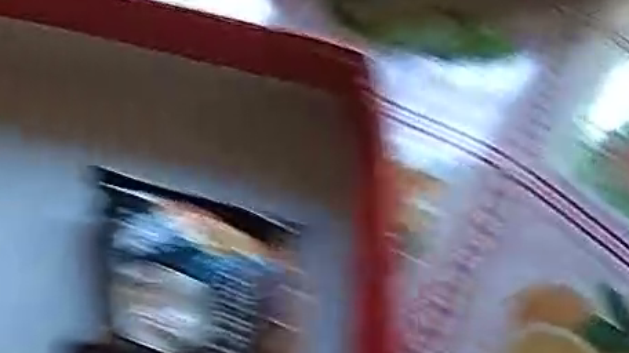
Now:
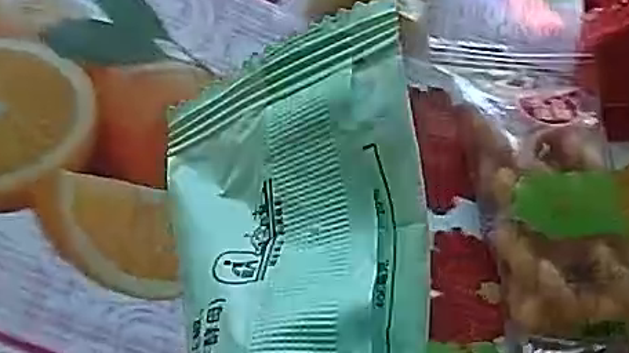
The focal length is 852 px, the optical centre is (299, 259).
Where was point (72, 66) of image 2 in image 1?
out of view
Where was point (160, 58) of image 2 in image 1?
out of view
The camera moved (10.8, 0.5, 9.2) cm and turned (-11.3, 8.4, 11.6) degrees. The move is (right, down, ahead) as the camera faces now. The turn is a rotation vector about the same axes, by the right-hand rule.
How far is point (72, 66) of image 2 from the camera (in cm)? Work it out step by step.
In image 1: out of view, so can't triangulate
Estimated depth ≈ 18.7 cm
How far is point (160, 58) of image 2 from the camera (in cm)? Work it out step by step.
In image 1: out of view, so can't triangulate
Estimated depth ≈ 19.8 cm
